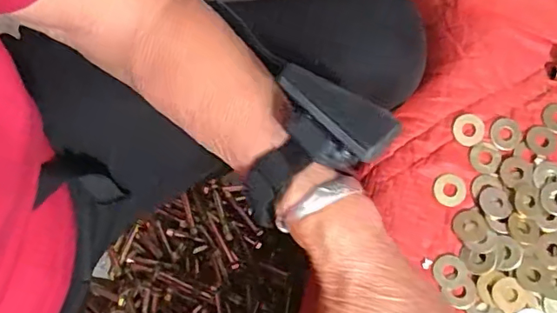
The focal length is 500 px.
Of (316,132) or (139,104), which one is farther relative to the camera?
(139,104)

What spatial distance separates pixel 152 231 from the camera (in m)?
0.785

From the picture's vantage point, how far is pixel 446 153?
15.04 inches

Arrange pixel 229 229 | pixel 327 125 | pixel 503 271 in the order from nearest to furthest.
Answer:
pixel 327 125
pixel 503 271
pixel 229 229

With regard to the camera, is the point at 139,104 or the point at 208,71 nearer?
the point at 208,71

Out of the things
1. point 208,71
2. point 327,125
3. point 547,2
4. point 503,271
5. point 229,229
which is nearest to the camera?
point 327,125

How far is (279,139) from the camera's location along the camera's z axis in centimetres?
29.2

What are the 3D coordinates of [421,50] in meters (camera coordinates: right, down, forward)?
(0.099, -0.073, 0.349)

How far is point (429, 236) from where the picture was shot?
372 millimetres

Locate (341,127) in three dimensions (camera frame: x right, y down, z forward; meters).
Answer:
(0.033, -0.015, 0.266)

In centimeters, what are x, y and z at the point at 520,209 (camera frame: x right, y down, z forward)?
(18.1, 3.9, 36.9)

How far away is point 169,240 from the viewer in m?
0.758

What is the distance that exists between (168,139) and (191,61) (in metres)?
0.110

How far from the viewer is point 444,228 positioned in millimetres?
371

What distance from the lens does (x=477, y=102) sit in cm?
39.1

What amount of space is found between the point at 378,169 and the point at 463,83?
0.318 feet

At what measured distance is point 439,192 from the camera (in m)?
0.377

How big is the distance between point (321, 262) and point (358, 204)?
4.0 cm

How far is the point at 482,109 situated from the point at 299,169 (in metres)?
0.191

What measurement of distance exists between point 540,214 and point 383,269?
17.1 cm

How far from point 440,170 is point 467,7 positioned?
14.0 cm

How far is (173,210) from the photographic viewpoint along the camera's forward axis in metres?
0.795
